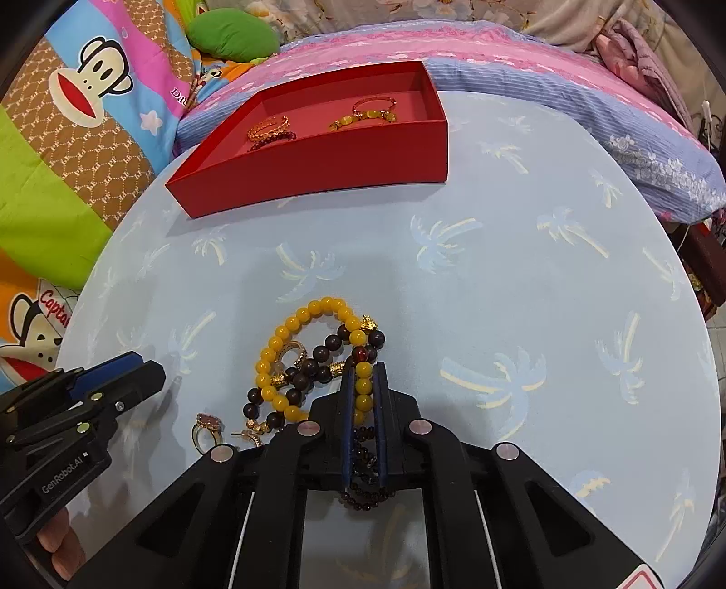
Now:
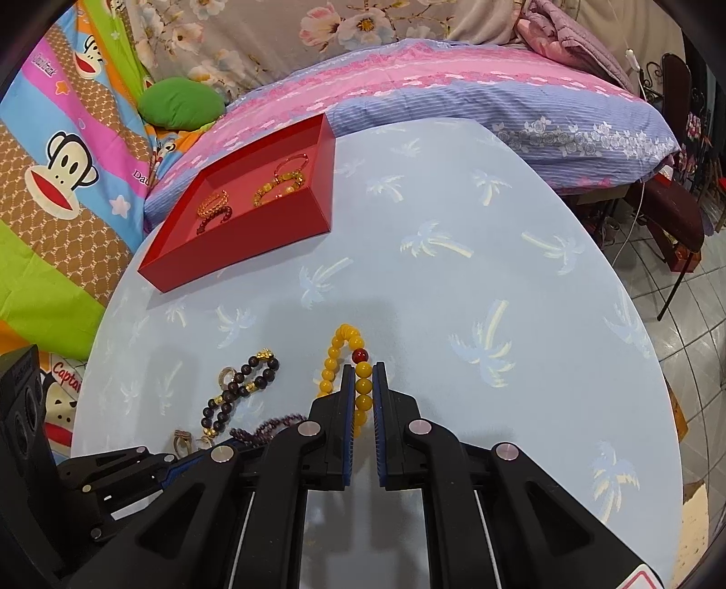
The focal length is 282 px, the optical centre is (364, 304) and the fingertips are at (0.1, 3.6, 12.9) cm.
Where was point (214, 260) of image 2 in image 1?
[275, 186]
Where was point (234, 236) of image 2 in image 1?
[306, 160]
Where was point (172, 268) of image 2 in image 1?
[210, 188]
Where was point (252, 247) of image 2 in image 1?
[333, 178]
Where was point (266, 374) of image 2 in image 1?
[365, 353]
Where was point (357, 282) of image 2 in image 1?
[487, 250]
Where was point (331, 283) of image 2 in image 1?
[458, 245]
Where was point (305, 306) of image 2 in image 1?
[423, 267]
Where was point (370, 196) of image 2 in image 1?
[488, 159]
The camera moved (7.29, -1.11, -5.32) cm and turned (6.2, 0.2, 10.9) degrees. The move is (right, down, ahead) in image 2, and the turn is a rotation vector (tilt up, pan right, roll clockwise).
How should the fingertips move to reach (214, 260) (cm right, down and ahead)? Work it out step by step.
In image 1: (275, 186)
Lens distortion: too large to triangulate
Depth ~ 25.9 cm
Right of the camera ~ -15.4 cm
Down from the camera ~ -4.6 cm
Offset = (right, down, depth) - fingertips = (-15.4, -4.6, 25.9) - (0.1, 3.6, 12.9) = (-15.5, -8.2, 13.0) cm
If I closed now, would that point be between the fingertips? no
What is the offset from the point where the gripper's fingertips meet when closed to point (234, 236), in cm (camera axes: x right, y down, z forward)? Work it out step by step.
In image 1: (306, 160)
Lens distortion: too large to triangulate
Depth ~ 23.7 cm
Right of the camera ~ -12.1 cm
Down from the camera ~ -6.4 cm
Offset = (right, down, depth) - fingertips = (-12.1, -6.4, 23.7) - (0.1, 3.6, 12.9) = (-12.2, -10.0, 10.8) cm
If I closed now, would that point be between the fingertips? no
